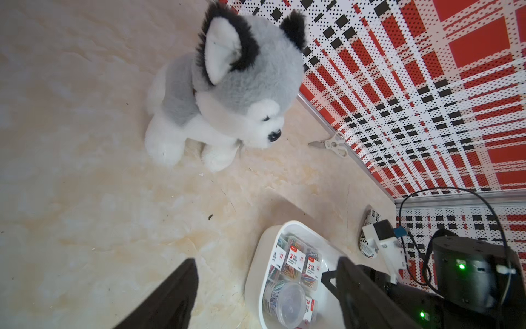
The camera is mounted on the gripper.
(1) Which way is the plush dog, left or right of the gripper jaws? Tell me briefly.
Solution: Left for the plush dog.
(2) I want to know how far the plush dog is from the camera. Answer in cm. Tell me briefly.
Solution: Close to 15.5 cm.
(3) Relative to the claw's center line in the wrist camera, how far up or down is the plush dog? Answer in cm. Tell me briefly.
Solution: A correction of 6.6 cm up.
